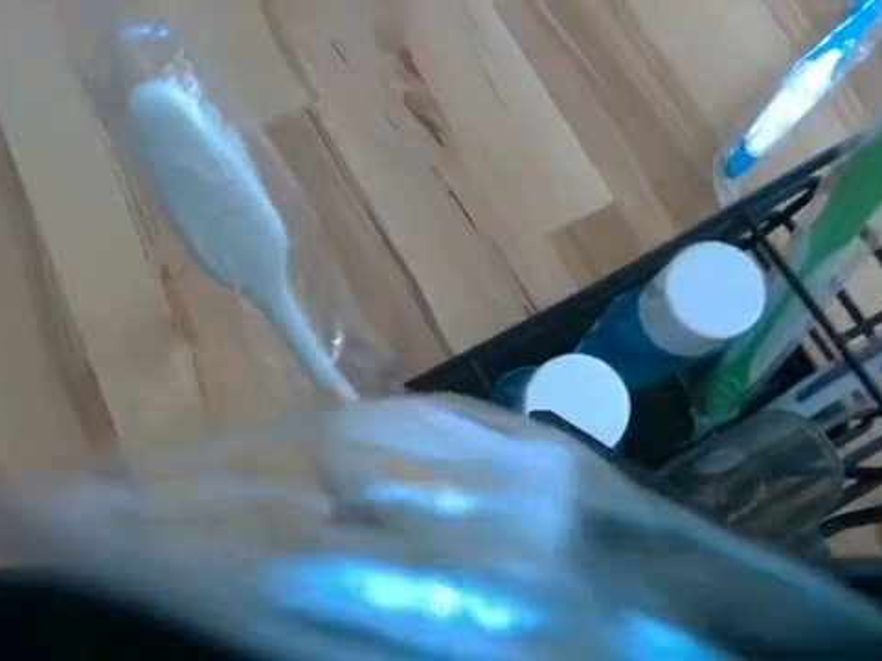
[request] Moving sideways at a steady speed, the white cap at (701, 305) would exit the picture quickest by heading which way, right or left?
[reply] Right
[request] Suppose a hand presses on the camera-view right side of the white cap at (701, 305) and shoves it sideways; will the white cap at (701, 305) go away from the gripper or toward the gripper?
[reply] Toward the gripper
